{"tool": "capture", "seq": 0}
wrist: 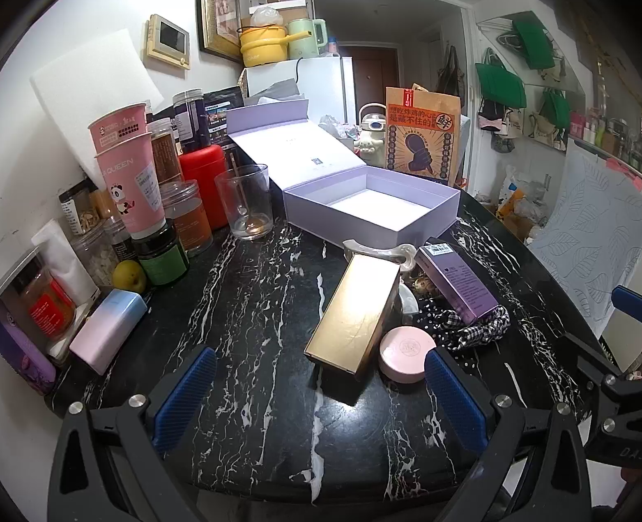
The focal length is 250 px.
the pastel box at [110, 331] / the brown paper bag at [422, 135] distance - 60.2 centimeters
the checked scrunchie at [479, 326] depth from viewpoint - 18.1 centimeters
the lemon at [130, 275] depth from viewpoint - 28.0 centimeters
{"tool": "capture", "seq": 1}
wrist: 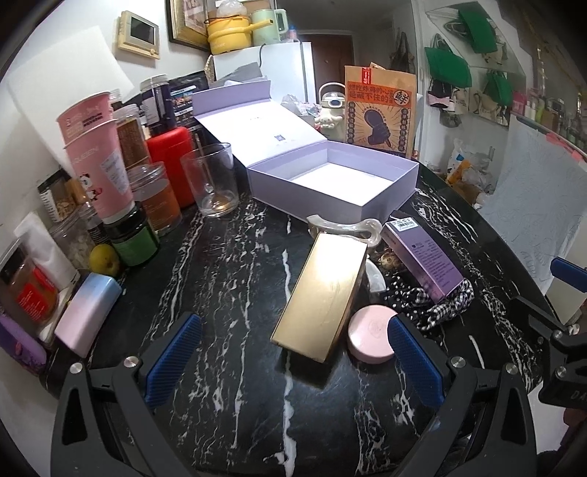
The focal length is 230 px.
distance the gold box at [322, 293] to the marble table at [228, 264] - 14.9 centimeters
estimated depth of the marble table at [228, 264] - 27.3 centimeters
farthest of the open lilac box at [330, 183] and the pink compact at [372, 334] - the open lilac box
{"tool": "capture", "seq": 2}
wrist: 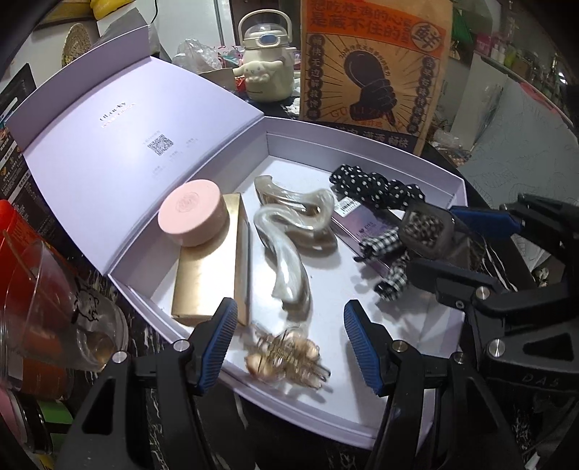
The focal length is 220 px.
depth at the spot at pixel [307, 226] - 15.6 centimeters
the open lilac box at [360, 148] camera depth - 19.6 centimeters
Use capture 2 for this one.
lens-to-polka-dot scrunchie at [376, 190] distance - 17.1 centimeters
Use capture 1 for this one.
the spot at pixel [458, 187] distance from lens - 152.2 centimeters
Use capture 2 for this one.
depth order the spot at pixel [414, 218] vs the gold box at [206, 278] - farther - the gold box at [206, 278]
